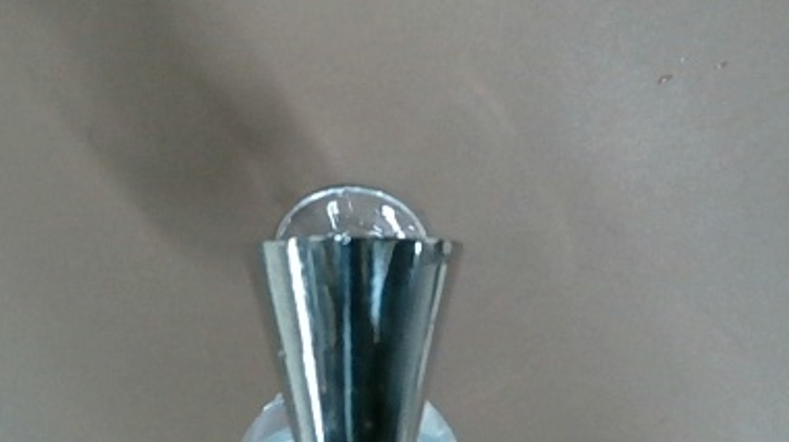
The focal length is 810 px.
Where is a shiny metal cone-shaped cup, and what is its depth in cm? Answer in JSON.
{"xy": [351, 289], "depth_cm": 13.0}
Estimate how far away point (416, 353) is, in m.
0.137
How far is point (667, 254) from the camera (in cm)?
37.5
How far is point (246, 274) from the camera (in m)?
0.370
